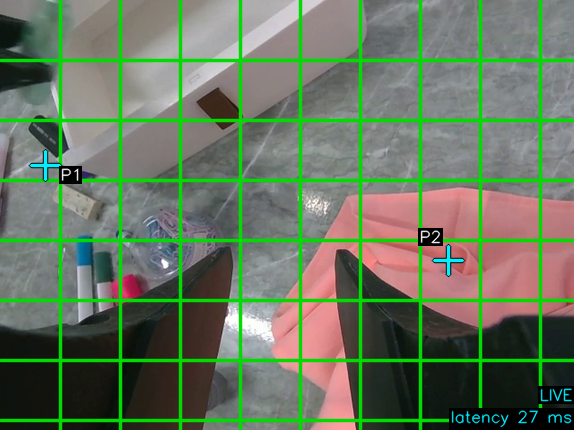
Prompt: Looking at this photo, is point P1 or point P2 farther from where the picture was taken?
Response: Point P1.

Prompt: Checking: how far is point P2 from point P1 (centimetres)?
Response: 42cm.

